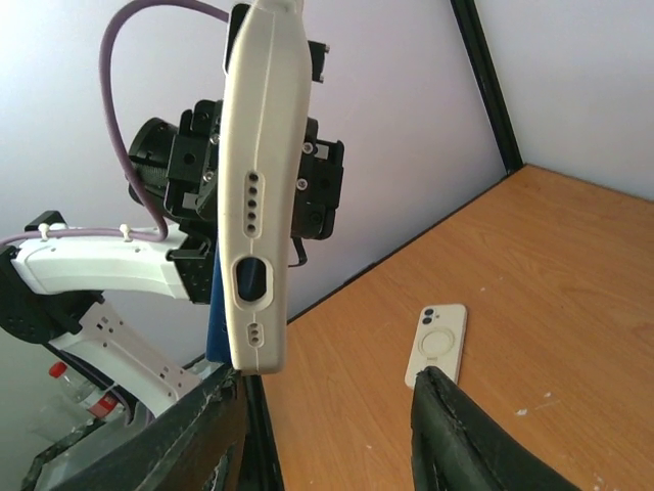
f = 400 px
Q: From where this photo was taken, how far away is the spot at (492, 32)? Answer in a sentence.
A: I'd say 74.0cm.
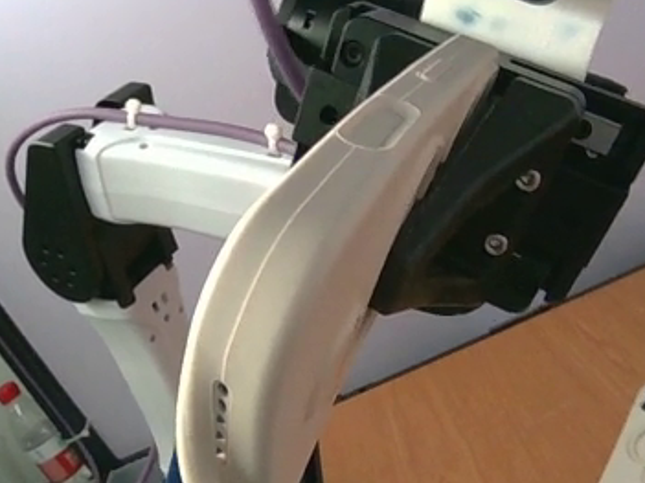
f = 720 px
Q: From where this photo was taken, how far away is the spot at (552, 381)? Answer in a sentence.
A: I'd say 72.5cm.
